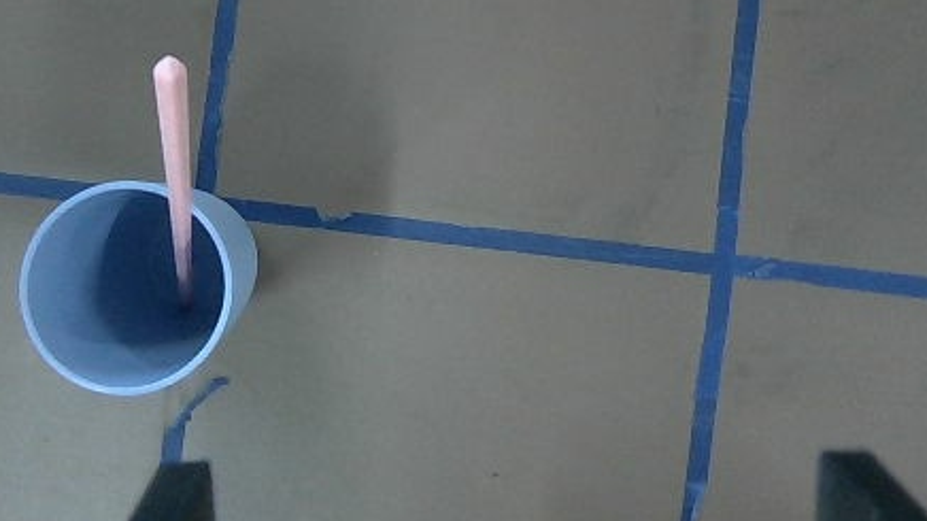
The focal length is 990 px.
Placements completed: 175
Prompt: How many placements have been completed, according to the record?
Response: According to the record, 175 placements have been completed.

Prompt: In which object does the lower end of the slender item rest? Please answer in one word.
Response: Cup

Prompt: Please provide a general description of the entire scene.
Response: A light blue cup with a slender pink stick standing in it is on the left side of a brownish-grey surface. Strips of blue tape cross the surface in a grid pattern, and two dark, blurry gripper tips appear at the lower edge of the view.

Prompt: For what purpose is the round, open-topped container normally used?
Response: Holding drinks

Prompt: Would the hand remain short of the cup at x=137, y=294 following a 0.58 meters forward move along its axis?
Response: No

